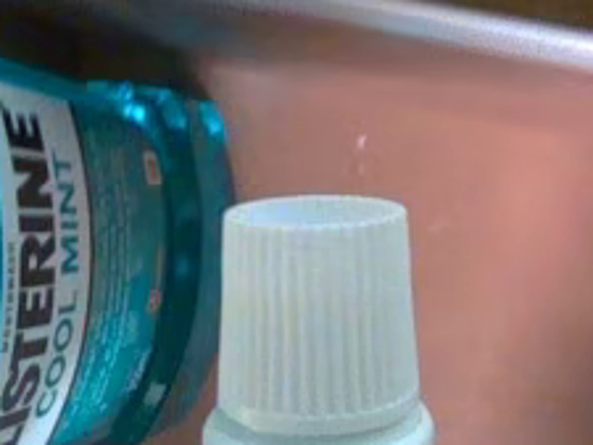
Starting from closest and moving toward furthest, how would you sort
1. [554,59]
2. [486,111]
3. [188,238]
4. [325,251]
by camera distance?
1. [325,251]
2. [554,59]
3. [188,238]
4. [486,111]

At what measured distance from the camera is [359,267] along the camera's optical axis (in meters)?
0.07

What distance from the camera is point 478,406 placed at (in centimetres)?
19.6

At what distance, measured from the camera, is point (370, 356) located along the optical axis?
0.07 metres

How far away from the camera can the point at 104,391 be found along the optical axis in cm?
14.5

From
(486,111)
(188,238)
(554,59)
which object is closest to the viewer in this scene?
(554,59)

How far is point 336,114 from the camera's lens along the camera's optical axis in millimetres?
205

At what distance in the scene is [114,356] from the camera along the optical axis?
14.4 cm

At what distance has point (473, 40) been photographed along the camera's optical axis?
113 mm

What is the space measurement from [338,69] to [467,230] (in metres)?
0.05

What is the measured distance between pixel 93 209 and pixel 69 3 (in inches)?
1.69

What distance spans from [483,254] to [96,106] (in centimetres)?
9.4

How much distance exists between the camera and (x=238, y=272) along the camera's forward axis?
2.95 inches

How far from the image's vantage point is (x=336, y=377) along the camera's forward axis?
7.1 cm

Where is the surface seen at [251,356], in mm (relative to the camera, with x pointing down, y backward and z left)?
(12, -73, 4)

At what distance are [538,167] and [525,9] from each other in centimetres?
3.5

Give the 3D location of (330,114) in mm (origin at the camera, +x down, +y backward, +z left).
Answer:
(-25, -205, -8)

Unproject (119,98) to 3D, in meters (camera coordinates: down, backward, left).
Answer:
(-0.023, -0.164, 0.033)

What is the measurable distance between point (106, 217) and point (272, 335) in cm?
7.3

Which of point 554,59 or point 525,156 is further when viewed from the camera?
point 525,156

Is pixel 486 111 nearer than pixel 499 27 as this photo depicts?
No

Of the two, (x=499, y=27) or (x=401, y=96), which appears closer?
(x=499, y=27)
